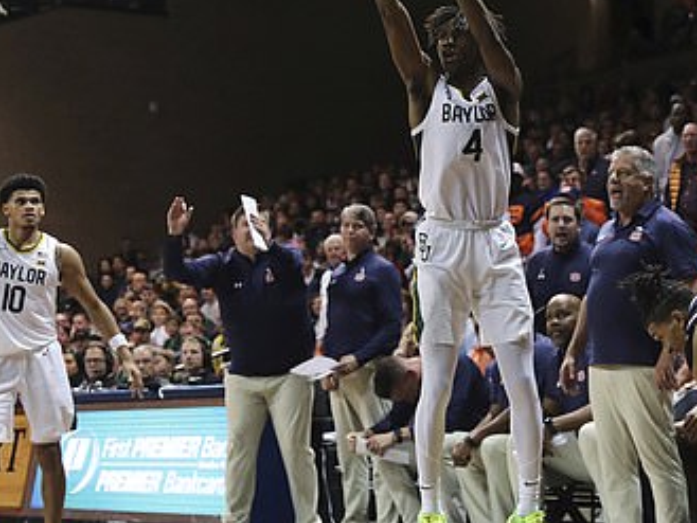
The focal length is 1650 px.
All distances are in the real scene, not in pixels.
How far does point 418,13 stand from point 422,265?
1876cm

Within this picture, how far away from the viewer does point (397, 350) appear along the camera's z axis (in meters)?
10.8

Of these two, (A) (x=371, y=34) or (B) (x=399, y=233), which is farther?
(A) (x=371, y=34)

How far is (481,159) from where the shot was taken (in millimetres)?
6805

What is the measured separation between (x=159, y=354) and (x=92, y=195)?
10519 millimetres

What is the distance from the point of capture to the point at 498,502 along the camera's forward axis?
9.07 m

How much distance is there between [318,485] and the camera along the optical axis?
10.9 metres

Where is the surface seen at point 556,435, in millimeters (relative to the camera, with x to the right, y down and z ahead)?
(1130, 946, 8961)

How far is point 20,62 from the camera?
77.1 feet

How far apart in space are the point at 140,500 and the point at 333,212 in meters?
9.86

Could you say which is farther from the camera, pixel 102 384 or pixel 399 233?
pixel 399 233

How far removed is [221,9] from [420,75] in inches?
720

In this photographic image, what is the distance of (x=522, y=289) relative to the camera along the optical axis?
690 cm

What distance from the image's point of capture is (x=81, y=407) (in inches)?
478

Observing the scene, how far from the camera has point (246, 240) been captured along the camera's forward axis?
1038 centimetres

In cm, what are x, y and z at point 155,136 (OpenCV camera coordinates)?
(-284, -185, 2444)

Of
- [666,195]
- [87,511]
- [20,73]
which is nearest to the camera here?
[87,511]

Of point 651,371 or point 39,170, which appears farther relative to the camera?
point 39,170

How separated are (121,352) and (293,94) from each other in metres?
16.5

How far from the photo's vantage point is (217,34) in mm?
24778

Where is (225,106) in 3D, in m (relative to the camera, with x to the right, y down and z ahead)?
(-1.85, -2.33, 24.92)

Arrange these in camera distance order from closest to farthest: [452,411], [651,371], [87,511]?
[651,371]
[452,411]
[87,511]

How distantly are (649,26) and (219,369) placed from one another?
16.1 m
